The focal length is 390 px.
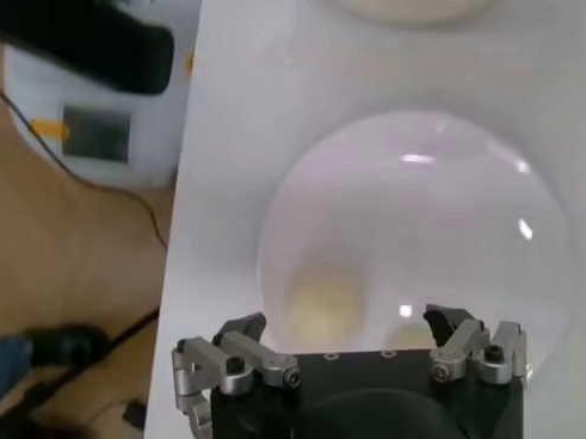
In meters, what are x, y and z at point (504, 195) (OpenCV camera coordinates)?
(0.221, -0.026, 0.394)

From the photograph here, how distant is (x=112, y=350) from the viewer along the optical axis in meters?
1.130

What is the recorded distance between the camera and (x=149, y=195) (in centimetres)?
119.1

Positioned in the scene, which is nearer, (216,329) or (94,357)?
(216,329)

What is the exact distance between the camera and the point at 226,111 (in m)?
0.428

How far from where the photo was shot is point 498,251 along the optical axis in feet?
1.298

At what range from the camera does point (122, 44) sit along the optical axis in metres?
0.883

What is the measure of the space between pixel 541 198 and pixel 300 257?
259 millimetres

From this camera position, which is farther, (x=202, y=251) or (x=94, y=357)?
(x=94, y=357)

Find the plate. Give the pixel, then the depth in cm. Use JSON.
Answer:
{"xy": [454, 191], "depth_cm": 40.1}

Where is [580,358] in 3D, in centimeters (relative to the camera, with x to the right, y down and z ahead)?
(30.7, 14.9, 39.0)

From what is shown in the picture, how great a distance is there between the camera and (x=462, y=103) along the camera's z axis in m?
0.414

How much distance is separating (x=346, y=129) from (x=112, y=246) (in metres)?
1.008

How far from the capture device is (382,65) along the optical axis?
422 millimetres

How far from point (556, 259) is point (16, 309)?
4.554 ft

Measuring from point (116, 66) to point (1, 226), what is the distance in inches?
26.65

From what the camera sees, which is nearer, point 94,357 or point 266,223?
point 266,223

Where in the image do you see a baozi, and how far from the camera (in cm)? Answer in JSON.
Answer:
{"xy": [325, 298], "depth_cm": 40.7}

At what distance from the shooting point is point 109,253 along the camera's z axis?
47.27 inches
